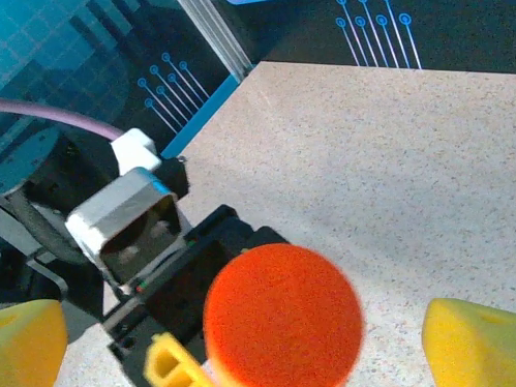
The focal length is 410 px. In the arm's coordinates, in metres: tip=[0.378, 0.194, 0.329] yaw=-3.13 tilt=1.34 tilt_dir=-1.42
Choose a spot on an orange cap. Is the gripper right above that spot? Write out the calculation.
Orange cap: at (282, 315)
Going straight down, the gripper lands at: (302, 369)
Gap right in the picture ≈ -0.003 m
Gap up in the picture ≈ 0.015 m
Picture right, in the arm's axes = (cos(yaw), sin(yaw)) = (cos(-3.13), sin(-3.13)) = (-1.000, -0.012)
Picture up, in the arm's axes = (-sin(yaw), cos(yaw)) = (0.012, -1.000)
Move = gap right × picture right + gap up × picture up = -0.003 × (-1.000, -0.012) + 0.015 × (0.012, -1.000) = (0.003, -0.015) m
Goal = tip + move = (0.378, 0.194) + (0.003, -0.015) = (0.381, 0.179) m
Length of the move = √(0.003² + (-0.015)²) = 0.015 m
Lined up (within 0.02 m)? 0.015 < 0.02, so yes
